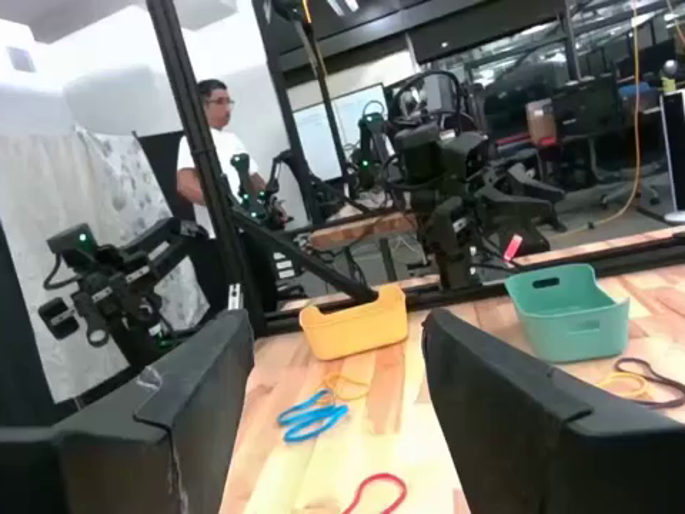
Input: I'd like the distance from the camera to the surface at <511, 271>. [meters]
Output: 0.76 m
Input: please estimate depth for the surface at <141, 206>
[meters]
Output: 2.34 m
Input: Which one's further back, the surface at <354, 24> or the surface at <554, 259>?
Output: the surface at <354, 24>
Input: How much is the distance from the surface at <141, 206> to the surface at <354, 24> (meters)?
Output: 2.20 m
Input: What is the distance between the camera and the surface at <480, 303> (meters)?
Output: 0.74 m
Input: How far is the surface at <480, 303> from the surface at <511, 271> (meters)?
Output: 0.08 m
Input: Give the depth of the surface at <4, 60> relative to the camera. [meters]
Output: 2.79 m
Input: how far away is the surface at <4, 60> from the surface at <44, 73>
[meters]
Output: 0.30 m
